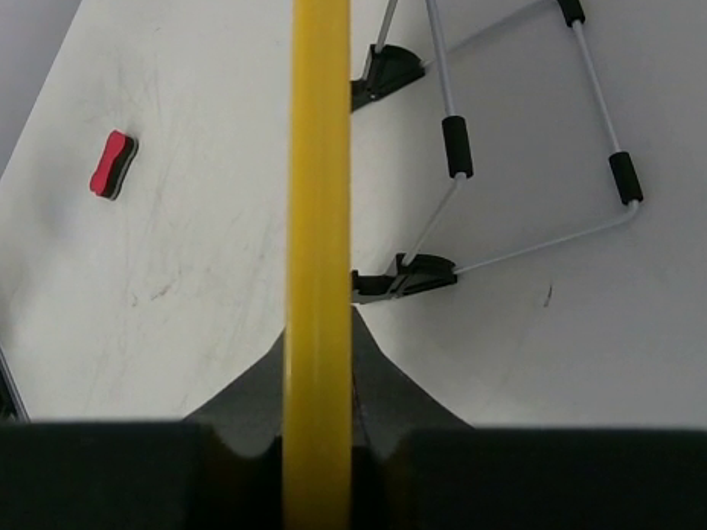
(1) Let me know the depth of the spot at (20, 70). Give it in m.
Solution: approximately 0.864 m
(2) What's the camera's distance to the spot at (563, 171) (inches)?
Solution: approximately 12.9 in
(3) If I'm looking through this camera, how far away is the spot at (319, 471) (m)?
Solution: approximately 0.070 m
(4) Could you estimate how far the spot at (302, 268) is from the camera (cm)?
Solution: approximately 7.2 cm
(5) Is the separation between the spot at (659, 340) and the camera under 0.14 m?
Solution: no
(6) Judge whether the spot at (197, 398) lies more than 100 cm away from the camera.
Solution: no
